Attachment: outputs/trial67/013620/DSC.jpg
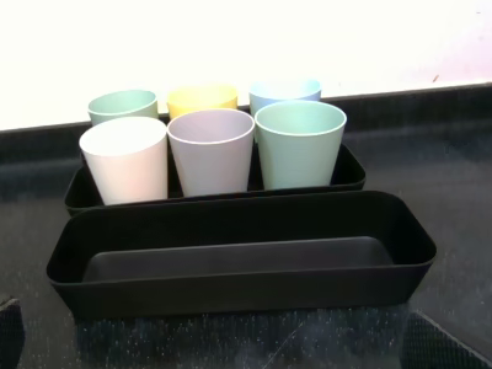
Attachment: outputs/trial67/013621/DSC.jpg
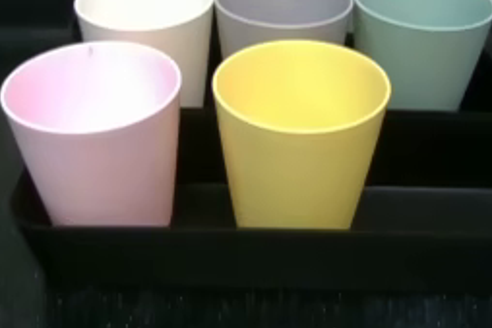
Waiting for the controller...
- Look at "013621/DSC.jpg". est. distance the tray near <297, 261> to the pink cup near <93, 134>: 10 cm
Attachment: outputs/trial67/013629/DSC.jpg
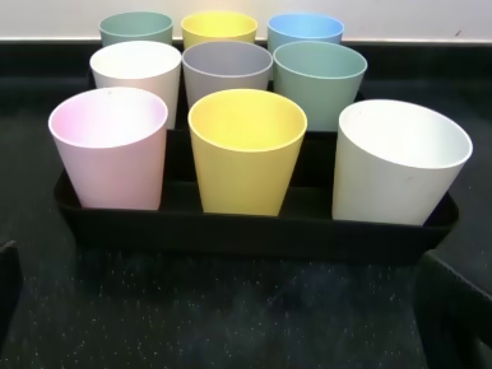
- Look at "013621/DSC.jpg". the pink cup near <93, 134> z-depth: 25 cm
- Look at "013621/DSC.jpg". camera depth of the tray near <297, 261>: 27 cm
